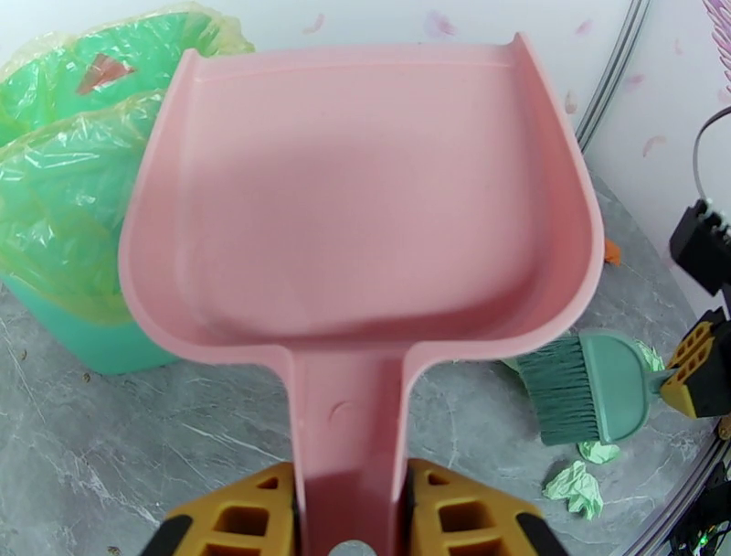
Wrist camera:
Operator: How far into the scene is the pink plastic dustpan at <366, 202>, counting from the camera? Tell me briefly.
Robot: About 12.1 centimeters from the camera.
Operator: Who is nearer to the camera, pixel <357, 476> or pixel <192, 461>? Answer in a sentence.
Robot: Pretty sure it's pixel <357, 476>.
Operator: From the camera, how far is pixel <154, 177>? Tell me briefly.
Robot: Somewhere near 10.6 centimeters.
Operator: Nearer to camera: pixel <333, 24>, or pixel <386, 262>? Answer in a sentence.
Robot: I'd say pixel <386, 262>.
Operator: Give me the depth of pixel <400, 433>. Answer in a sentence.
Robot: That's 7.2 centimeters.
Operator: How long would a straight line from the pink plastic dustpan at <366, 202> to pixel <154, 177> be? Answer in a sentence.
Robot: I get 6.9 centimeters.
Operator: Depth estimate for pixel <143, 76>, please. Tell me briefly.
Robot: Close to 27.2 centimeters.
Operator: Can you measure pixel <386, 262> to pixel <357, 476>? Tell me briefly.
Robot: About 6.5 centimeters, straight-line.
